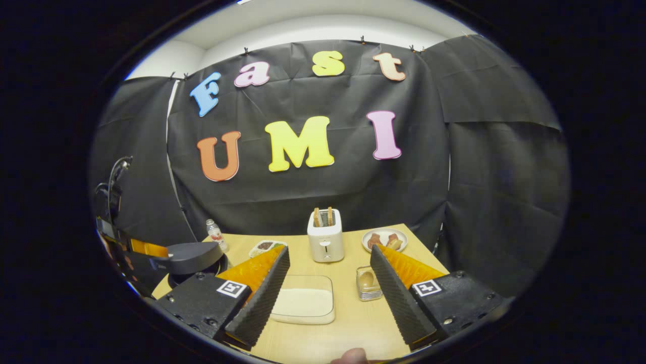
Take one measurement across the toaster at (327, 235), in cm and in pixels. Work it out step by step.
Physical size ≈ 11.7 cm
Opposite edges: (308, 237), (341, 234)
Size in pixels = sqrt((341 - 308)^2 + (237 - 234)^2) = 33 px
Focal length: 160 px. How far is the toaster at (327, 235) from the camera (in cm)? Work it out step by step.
Distance from the camera = focal length * physical size / size in pixels = 160 * 11.7 / 33 = 56.7 cm
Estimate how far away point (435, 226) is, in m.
0.902
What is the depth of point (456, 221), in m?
0.748
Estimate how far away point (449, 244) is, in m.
0.794
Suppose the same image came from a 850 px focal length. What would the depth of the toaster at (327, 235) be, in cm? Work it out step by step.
Distance from the camera = focal length * physical size / size in pixels = 850 * 11.7 / 33 = 301.4 cm
